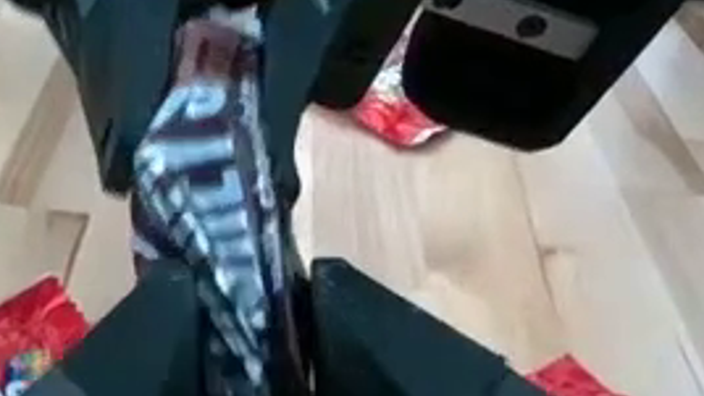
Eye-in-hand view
So how far away from us is the spot at pixel <658, 326> in this picture? A rough figure will do. -> Approximately 33cm
So how far away from us is the spot at pixel <348, 205> in this picture? A rough figure will do. -> Approximately 36cm
So how far away from us is the spot at pixel <679, 38> in this picture? A rough figure will do. -> Approximately 54cm
So how far away from us is the spot at pixel <292, 274> in this picture? A rough figure will do. -> Approximately 11cm
So how far away from us is the spot at pixel <495, 127> in this picture? A rough figure will do. -> Approximately 21cm
